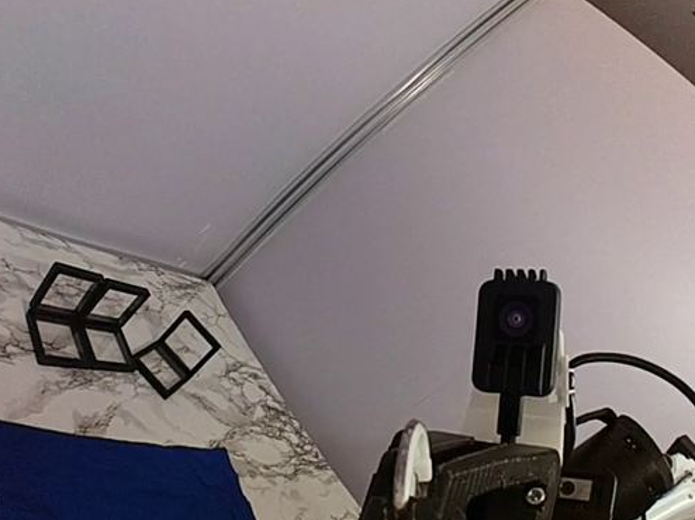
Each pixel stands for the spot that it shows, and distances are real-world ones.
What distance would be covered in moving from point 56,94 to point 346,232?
1.796 ft

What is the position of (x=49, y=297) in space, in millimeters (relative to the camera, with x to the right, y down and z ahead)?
(-367, 43, 506)

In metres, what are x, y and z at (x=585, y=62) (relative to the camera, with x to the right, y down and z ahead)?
(0.434, -0.372, 0.751)

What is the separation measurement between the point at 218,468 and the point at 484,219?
0.563 m

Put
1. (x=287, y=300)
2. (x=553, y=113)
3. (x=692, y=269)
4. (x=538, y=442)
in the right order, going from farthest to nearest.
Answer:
(x=287, y=300) > (x=553, y=113) > (x=692, y=269) > (x=538, y=442)

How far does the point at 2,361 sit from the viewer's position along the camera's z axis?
0.381 meters

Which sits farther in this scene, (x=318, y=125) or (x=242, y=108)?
(x=318, y=125)

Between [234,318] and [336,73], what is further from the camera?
[234,318]

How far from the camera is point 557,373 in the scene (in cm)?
19.1

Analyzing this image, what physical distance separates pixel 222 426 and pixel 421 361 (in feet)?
1.114

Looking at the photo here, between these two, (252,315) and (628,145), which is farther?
(252,315)

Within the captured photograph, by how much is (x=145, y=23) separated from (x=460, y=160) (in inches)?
22.14

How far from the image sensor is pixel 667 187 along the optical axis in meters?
0.656

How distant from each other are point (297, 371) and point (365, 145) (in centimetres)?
44.5

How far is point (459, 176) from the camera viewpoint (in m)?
0.810

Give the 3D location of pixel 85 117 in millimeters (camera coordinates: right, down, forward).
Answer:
(-344, -184, 537)

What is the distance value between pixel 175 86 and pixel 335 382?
1.805 feet

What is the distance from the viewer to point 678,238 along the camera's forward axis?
0.634 metres

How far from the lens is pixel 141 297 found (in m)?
0.553

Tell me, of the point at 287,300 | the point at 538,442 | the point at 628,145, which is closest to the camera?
the point at 538,442

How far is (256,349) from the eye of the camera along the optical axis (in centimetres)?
90.0

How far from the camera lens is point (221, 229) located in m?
0.881

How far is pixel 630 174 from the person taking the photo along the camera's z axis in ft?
2.252
